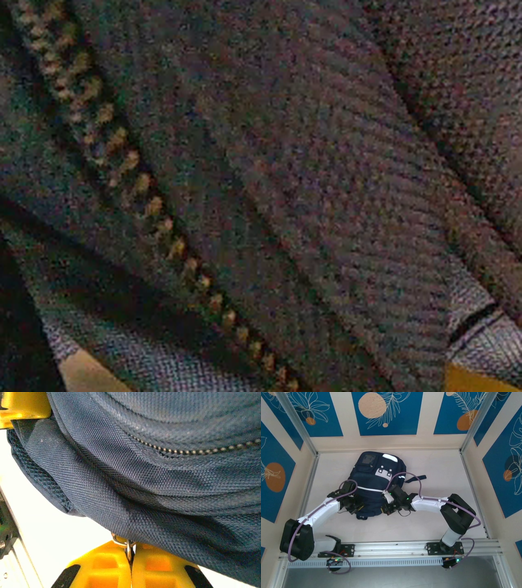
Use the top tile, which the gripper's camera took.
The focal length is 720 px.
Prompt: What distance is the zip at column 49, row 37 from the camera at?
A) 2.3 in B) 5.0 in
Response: A) 2.3 in

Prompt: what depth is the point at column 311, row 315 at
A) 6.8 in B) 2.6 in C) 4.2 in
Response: B) 2.6 in

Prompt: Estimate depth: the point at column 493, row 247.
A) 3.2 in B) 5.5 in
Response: A) 3.2 in

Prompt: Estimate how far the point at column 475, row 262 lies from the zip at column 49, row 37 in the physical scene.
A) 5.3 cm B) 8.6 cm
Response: A) 5.3 cm

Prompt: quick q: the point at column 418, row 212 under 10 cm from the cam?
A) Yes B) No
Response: A) Yes

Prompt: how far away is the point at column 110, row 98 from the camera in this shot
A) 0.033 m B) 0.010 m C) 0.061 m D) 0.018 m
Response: C) 0.061 m

